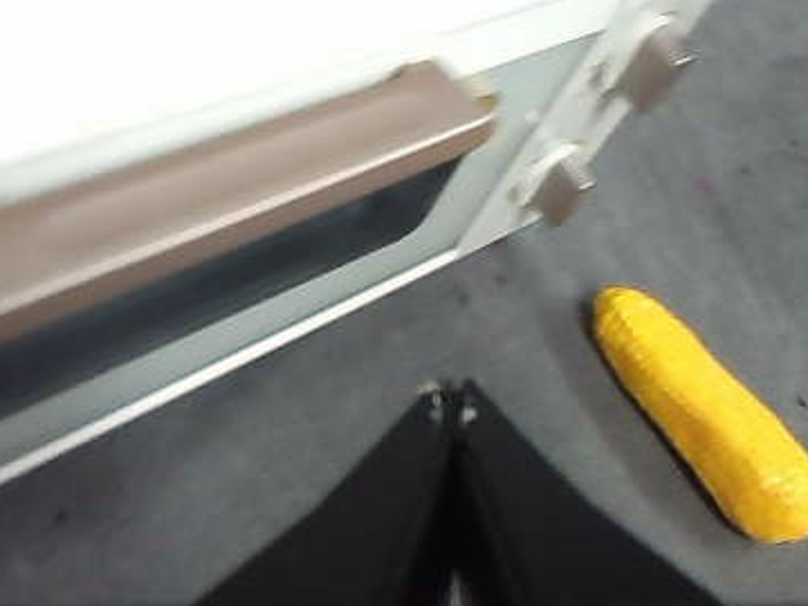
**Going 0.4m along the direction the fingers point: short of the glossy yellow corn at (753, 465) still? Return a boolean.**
False

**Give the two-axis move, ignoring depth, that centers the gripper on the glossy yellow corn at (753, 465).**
Right: 0.13m / down: 0.18m.

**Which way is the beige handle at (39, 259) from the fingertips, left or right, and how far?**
Left: 0.08m.

